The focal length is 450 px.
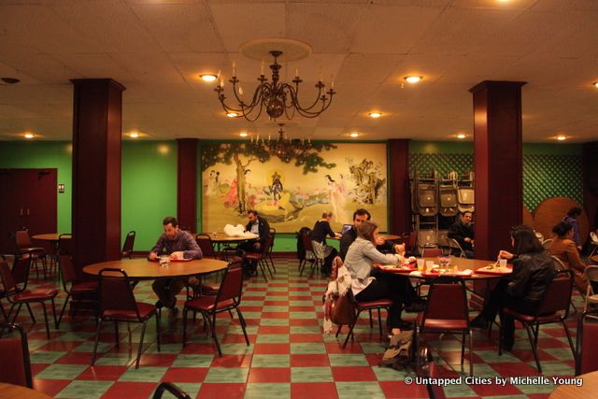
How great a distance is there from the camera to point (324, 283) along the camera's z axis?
25.9 feet

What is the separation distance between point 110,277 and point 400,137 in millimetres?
8654

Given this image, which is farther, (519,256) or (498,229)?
(498,229)

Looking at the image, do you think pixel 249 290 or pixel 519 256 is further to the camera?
pixel 249 290

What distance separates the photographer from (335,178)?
1152cm

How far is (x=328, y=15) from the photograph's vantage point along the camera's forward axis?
369 centimetres

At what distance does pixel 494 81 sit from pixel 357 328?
3554mm

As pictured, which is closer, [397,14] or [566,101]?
[397,14]

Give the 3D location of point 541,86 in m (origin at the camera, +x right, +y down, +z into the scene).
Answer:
(3.24, -1.51, 5.99)

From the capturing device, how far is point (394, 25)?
12.8ft

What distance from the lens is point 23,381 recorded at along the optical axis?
203cm

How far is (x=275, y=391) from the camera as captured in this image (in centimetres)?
338

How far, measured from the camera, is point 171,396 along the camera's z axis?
3363 mm

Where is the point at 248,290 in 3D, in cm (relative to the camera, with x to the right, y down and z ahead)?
(-83, 147, 727)

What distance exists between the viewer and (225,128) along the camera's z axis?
375 inches

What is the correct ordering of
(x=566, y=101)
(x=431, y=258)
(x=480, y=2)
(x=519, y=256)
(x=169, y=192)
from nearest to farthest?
(x=480, y=2) < (x=519, y=256) < (x=431, y=258) < (x=566, y=101) < (x=169, y=192)

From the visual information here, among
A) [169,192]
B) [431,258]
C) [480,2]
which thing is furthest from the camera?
[169,192]

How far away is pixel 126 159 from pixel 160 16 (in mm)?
8593

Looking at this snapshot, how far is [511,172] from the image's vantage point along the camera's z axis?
578 cm

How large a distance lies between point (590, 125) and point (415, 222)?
4302mm

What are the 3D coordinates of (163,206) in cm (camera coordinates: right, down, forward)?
(-351, 19, 1156)

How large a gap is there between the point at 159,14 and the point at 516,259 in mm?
3768

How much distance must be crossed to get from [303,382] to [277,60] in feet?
9.84
